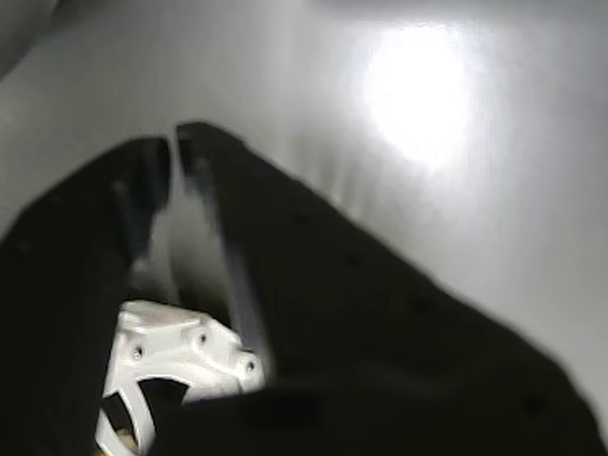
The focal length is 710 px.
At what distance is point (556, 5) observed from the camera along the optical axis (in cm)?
10.8

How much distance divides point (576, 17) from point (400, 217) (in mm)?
66

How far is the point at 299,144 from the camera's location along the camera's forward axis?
6.36 inches

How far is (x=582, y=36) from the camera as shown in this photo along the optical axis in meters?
0.109

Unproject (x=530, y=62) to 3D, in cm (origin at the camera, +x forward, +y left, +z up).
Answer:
(11.8, -4.1, 2.9)

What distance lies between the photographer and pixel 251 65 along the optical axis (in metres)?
0.154

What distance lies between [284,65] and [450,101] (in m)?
0.038

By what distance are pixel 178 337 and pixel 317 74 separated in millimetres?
90

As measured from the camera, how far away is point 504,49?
119 millimetres

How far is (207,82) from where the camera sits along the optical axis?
16.4 centimetres

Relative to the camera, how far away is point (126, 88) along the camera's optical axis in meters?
0.181

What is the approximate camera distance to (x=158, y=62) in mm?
168

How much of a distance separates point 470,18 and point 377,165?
44mm

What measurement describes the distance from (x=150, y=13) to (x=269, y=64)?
34 millimetres

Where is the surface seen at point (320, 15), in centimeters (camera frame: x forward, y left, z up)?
(13.5, -0.4, 4.2)

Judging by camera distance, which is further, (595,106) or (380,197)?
(380,197)

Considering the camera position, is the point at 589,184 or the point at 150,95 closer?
the point at 589,184

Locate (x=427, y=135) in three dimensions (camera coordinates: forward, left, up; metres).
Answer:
(0.141, -0.025, 0.018)

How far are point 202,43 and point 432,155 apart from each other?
5.8 cm

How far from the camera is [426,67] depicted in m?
0.131
